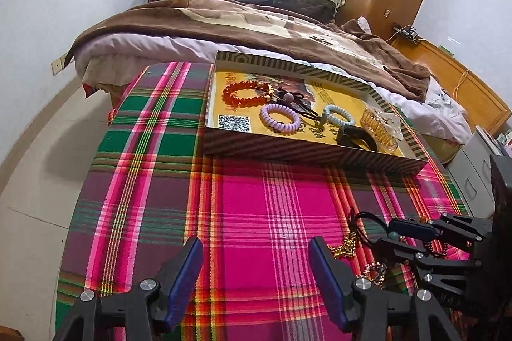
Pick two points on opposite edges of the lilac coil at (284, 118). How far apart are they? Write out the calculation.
Real size ~ 5.2 cm
Edges: (260, 114), (300, 122)
Size in pixels = sqrt((300 - 260)**2 + (122 - 114)**2) = 41 px
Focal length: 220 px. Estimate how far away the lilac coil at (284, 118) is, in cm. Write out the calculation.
Distance from the camera = focal length * real size / size in pixels = 220 * 5.2 / 41 = 27.9 cm
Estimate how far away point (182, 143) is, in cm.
22.1
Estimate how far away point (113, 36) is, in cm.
44.7
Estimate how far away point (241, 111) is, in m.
0.273
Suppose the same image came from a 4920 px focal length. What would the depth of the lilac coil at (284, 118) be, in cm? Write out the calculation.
Distance from the camera = focal length * real size / size in pixels = 4920 * 5.2 / 41 = 624.0 cm
